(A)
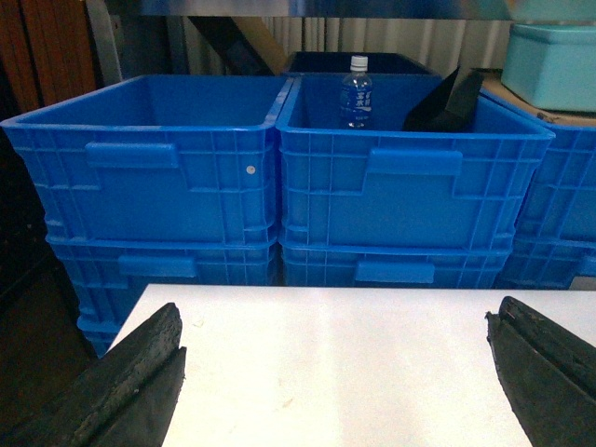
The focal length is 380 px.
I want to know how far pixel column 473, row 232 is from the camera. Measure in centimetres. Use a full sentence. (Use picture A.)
The camera's distance to pixel column 473, row 232 comes out to 47.8 centimeters.
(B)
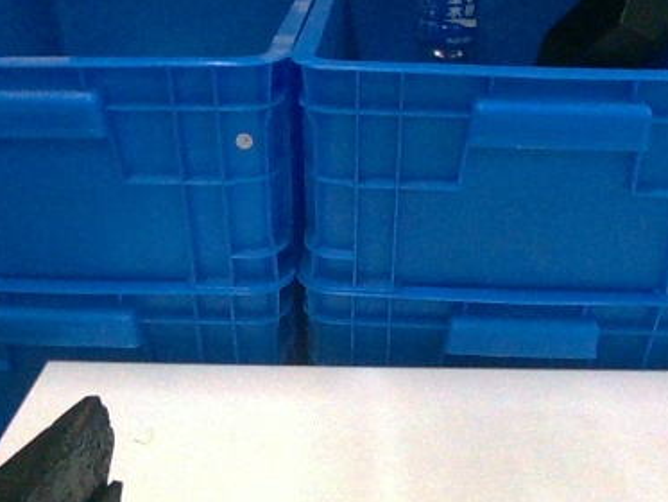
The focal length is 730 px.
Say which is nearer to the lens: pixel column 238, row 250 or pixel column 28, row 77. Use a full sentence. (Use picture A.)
When pixel column 238, row 250 and pixel column 28, row 77 are compared by distance to the camera, the closer is pixel column 238, row 250.
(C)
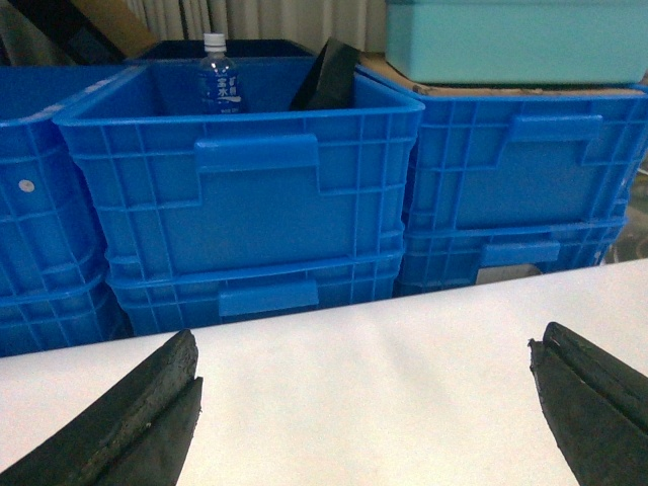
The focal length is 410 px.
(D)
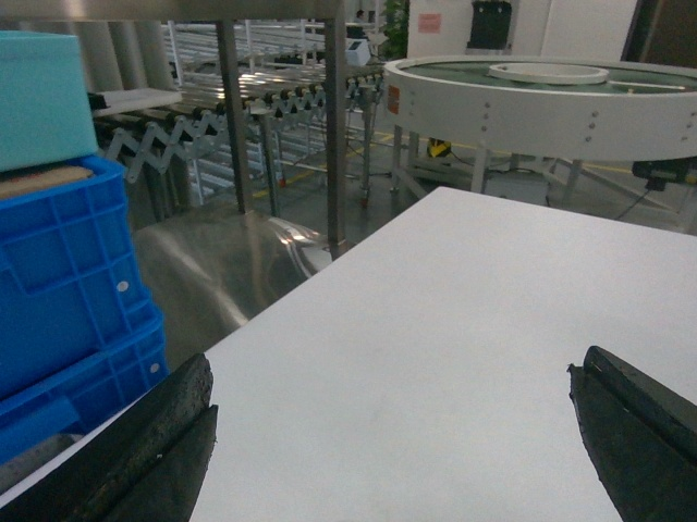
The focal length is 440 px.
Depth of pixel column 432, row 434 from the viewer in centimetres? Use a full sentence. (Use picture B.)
The z-distance from the camera to pixel column 432, row 434 is 44.8 centimeters.
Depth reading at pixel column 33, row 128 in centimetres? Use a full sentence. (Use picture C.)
The distance between the lens and pixel column 33, row 128 is 31.4 centimeters.
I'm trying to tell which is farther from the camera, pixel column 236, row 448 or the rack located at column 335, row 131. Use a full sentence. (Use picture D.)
Of pixel column 236, row 448 and the rack located at column 335, row 131, the one farther from the camera is the rack located at column 335, row 131.
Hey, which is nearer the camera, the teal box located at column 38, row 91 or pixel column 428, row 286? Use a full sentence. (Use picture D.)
In the comparison between the teal box located at column 38, row 91 and pixel column 428, row 286, the closer to the camera is the teal box located at column 38, row 91.
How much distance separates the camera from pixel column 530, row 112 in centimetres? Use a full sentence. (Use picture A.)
From the lens, pixel column 530, row 112 is about 51.9 centimeters away.
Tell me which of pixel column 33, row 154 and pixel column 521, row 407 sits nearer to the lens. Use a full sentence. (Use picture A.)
Of pixel column 33, row 154 and pixel column 521, row 407, the lower depth value goes to pixel column 521, row 407.
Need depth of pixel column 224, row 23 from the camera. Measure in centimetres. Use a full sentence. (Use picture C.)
The camera is separated from pixel column 224, row 23 by 170.0 centimeters.
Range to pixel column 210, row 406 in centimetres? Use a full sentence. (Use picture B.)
Judging by eye, pixel column 210, row 406 is 47.3 centimeters from the camera.
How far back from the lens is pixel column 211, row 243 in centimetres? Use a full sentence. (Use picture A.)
The estimated depth of pixel column 211, row 243 from the camera is 49.3 centimeters.
